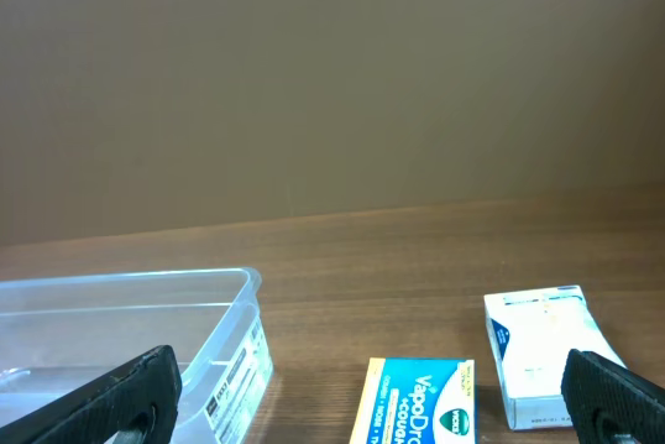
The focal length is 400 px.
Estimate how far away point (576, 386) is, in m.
0.090
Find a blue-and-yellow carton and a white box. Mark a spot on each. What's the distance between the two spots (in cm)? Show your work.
Blue-and-yellow carton: at (415, 403), depth ≈ 26.9 cm
White box: at (543, 358), depth ≈ 27.3 cm
Gap in the image plane ≈ 9.2 cm
Depth gap = 27.3 - 26.9 = 0.4 cm
Distance = √(gap in the image plane² + depth gap²) = √(9.2² + 0.4²) = 9.2 cm
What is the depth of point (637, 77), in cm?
52.4
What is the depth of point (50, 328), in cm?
38.2
